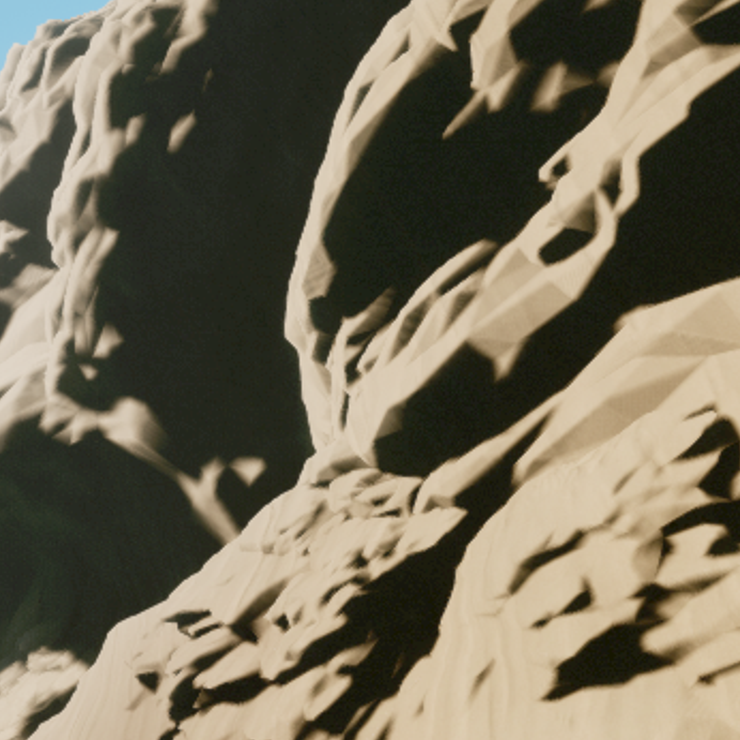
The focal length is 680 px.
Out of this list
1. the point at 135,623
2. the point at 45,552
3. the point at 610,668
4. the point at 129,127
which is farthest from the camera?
the point at 45,552

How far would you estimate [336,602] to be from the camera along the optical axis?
1460 cm

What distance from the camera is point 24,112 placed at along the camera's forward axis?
170ft

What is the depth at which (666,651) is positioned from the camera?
32.6 ft

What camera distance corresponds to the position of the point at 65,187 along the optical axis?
36.6 metres

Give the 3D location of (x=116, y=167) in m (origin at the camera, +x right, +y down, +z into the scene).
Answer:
(-12.84, -10.42, 34.00)

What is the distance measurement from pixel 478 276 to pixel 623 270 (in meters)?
3.30

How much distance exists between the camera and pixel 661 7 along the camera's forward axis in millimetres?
11458

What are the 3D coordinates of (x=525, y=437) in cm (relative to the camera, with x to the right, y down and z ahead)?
(315, 126, 1405)

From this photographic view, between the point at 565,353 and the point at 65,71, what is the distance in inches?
1974

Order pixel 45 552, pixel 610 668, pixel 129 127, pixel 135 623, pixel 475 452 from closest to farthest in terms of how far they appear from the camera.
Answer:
1. pixel 610 668
2. pixel 475 452
3. pixel 135 623
4. pixel 129 127
5. pixel 45 552

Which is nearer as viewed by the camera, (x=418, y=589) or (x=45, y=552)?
(x=418, y=589)

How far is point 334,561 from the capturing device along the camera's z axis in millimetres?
15423

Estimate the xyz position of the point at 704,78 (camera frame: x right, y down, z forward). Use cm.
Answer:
(589, -515, 1125)

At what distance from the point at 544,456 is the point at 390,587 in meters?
4.17

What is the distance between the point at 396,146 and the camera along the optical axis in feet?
53.9

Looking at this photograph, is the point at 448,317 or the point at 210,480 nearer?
the point at 448,317

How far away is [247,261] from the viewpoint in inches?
1346

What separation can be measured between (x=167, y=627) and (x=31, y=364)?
2524cm

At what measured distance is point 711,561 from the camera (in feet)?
32.2

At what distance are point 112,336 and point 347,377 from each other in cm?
1998

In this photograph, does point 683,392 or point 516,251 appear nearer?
point 683,392

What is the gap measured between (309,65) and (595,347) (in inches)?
929
